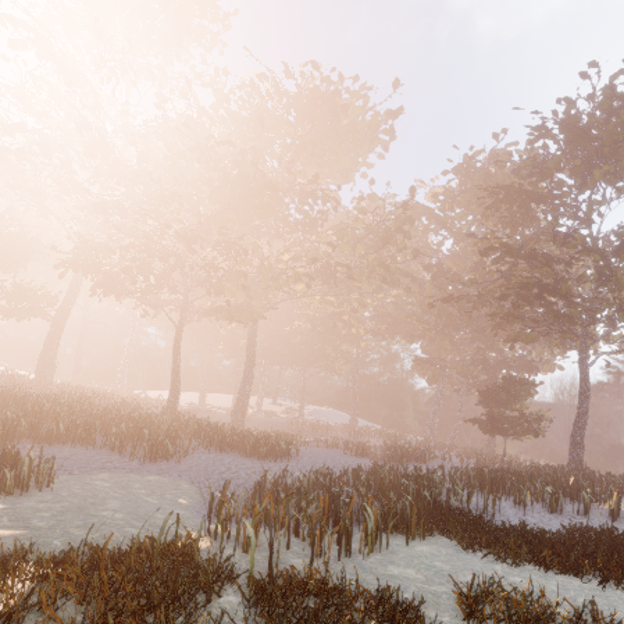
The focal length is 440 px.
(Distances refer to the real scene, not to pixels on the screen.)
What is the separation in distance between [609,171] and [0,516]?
36.4 m

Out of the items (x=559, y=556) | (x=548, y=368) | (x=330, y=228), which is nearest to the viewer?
(x=559, y=556)

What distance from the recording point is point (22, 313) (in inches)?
1427

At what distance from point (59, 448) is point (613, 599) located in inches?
765

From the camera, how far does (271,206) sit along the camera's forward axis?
36.2 m

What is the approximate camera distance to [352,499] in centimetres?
1137

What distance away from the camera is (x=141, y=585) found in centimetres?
612

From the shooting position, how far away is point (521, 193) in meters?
35.7

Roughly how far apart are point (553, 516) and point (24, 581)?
17.2 meters

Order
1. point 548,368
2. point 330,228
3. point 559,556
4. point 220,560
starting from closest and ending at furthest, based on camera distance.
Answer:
point 220,560, point 559,556, point 330,228, point 548,368

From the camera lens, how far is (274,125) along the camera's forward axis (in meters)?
41.0

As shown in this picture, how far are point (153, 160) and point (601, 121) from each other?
104 feet

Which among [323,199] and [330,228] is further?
[330,228]

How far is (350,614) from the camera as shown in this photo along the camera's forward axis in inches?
224

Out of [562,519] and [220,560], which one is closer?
[220,560]

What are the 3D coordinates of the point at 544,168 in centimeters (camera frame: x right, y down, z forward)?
(1555, -939, 3198)

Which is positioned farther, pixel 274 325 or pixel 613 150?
pixel 274 325

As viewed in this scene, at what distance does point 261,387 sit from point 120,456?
5335 cm

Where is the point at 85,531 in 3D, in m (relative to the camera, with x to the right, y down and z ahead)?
(-4.71, 4.57, 8.58)

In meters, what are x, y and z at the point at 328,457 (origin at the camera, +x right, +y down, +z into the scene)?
(1.12, 10.45, 30.59)

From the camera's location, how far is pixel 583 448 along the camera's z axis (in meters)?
30.7

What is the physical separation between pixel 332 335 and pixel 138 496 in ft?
149

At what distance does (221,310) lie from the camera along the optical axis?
3810cm
